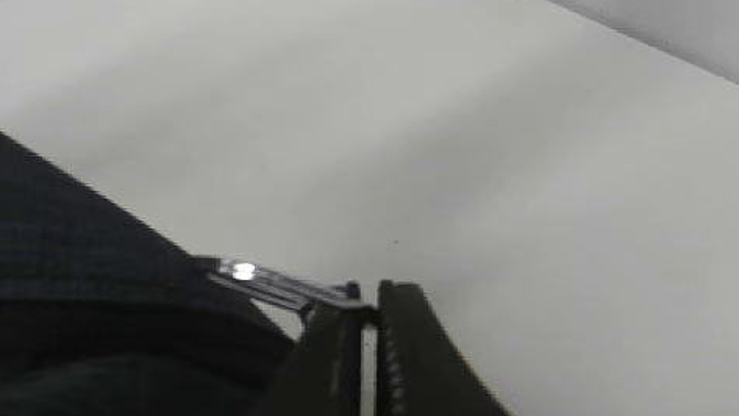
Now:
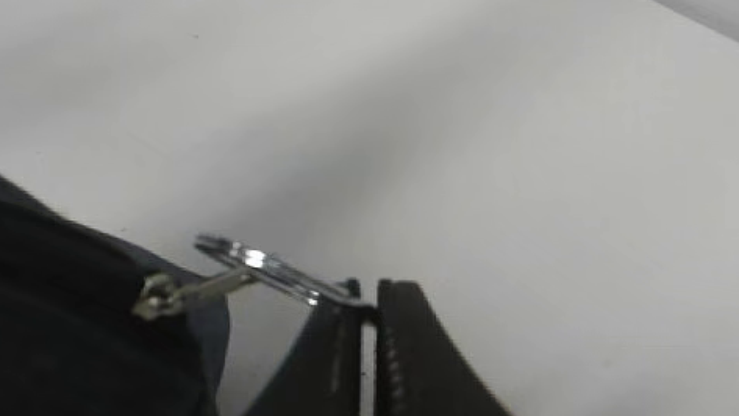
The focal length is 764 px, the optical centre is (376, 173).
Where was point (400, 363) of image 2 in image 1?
on the gripper
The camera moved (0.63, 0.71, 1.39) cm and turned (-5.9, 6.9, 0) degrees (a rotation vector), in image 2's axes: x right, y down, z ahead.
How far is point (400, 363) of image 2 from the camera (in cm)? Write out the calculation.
In image 1: it moves with the camera, so can't triangulate
Estimated depth ~ 9.2 cm
